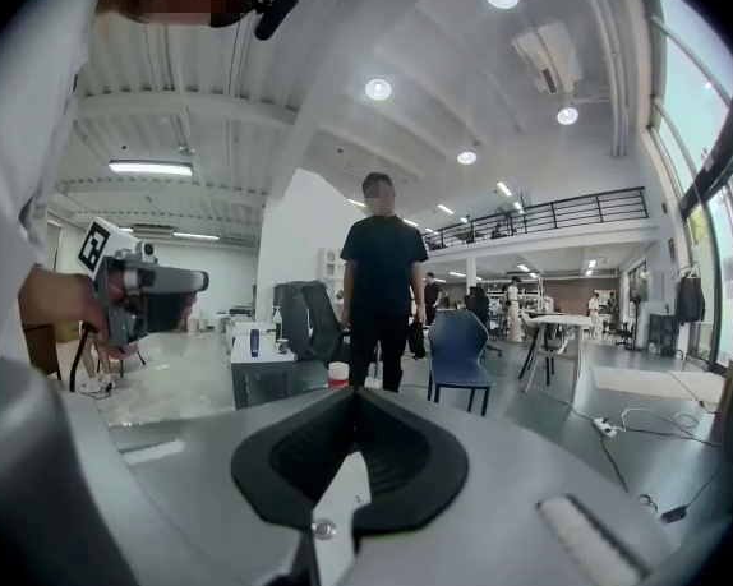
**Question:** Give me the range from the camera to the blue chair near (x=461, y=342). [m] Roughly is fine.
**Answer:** 1.4

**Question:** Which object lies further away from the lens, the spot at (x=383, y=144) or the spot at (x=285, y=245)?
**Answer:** spot at (x=383, y=144)

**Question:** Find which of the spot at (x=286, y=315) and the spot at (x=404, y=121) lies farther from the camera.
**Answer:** spot at (x=404, y=121)

